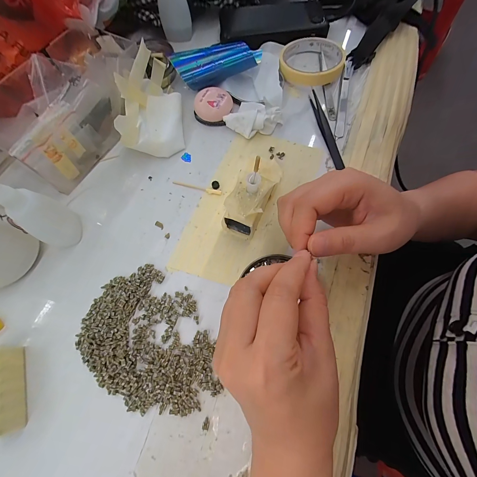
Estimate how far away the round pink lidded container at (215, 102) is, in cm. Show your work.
Edges: (193, 104), (233, 104)
Physical span ≈ 5.1 cm
Apparent span = 233 − 193 = 40 px
Focal length ≈ 240 px
Distance = focal length × physical span ÷ apparent span = 240 × 5.1 ÷ 40 = 30.6 cm
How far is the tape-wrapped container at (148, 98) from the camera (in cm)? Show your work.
Edges: (142, 38), (151, 155)
Physical span ≈ 13.9 cm
Apparent span = √((151 − 142)² + (155 − 38)²) = 117 px
Distance = focal length × physical span ÷ apparent span = 240 × 13.9 ÷ 117 = 28.5 cm
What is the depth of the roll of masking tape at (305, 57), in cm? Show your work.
Edges: (279, 62), (345, 62)
Physical span ≈ 9.3 cm
Apparent span = 345 − 279 = 66 px
Distance = focal length × physical span ÷ apparent span = 240 × 9.3 ÷ 66 = 33.8 cm
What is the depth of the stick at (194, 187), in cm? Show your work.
Edges: (173, 183), (222, 193)
Physical span ≈ 5.8 cm
Apparent span = √((222 − 173)² + (193 − 183)²) = 50 px
Distance = focal length × physical span ÷ apparent span = 240 × 5.8 ÷ 50 = 27.8 cm
